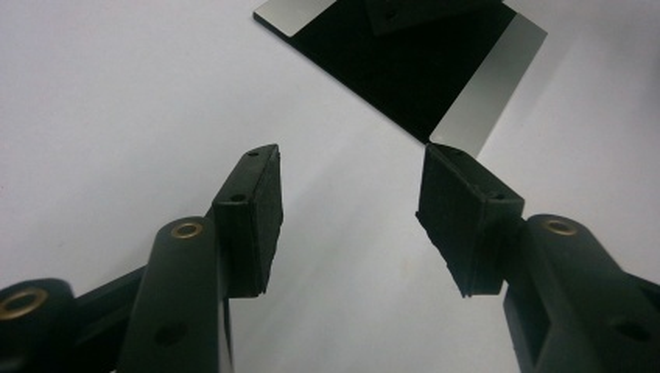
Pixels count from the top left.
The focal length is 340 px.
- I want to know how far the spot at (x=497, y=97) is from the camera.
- 22.6 cm
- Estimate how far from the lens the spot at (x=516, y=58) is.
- 24.7 cm
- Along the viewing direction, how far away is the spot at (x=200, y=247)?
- 6.9 cm
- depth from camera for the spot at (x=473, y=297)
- 16.7 cm
